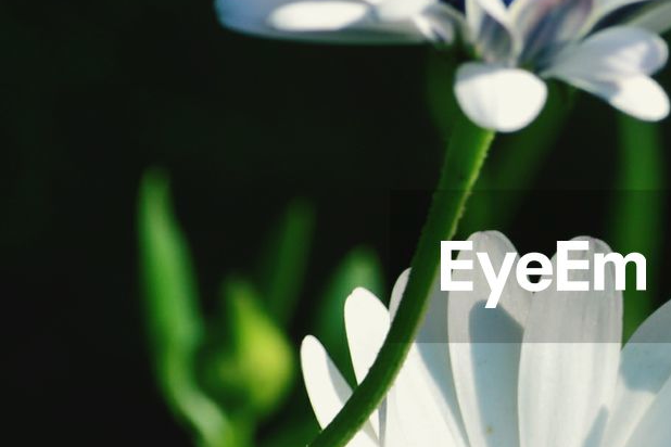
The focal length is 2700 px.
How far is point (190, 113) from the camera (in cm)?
40.8
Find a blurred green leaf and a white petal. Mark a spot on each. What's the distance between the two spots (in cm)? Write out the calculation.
Blurred green leaf: at (173, 306), depth ≈ 32.1 cm
White petal: at (492, 380), depth ≈ 23.6 cm
Difference in the image plane ≈ 4.0 cm
Depth difference = 32.1 − 23.6 = 8.5 cm
Total distance = √(difference in the image plane² + depth difference²) = √(4.0² + 8.5²) = 9.4 cm
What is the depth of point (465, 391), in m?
0.234
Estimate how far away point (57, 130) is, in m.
0.402
